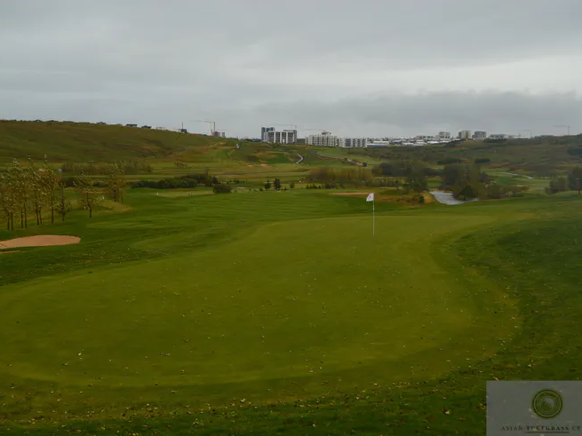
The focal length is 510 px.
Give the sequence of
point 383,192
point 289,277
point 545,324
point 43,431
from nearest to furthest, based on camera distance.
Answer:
point 43,431, point 545,324, point 289,277, point 383,192

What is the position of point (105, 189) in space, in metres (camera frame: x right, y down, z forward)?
(-24.86, -3.80, 67.84)

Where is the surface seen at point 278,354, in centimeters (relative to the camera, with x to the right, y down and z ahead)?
(-36, 390, 1455)

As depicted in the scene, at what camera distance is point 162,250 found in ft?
95.9

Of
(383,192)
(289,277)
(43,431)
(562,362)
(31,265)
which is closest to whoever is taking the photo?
(43,431)

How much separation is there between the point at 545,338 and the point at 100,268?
19.1 metres

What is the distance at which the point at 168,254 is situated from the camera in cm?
2805

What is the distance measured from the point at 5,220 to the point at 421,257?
38854 millimetres

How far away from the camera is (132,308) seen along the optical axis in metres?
18.0

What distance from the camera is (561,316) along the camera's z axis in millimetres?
17797

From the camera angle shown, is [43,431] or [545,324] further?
[545,324]

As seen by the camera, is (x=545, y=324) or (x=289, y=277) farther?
(x=289, y=277)

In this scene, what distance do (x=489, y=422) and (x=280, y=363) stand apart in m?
5.61

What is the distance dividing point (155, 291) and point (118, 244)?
13.6m

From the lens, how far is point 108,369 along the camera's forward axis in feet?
44.5

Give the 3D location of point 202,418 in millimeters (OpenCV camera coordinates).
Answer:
(-1945, 4395, 11134)

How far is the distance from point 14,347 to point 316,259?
1421 centimetres

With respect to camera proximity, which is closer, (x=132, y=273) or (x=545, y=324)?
(x=545, y=324)

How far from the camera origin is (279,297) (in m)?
19.5

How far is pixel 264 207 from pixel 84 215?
2053 cm

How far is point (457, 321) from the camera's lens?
17.4 meters

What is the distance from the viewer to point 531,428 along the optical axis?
1005cm

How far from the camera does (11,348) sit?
14659 mm
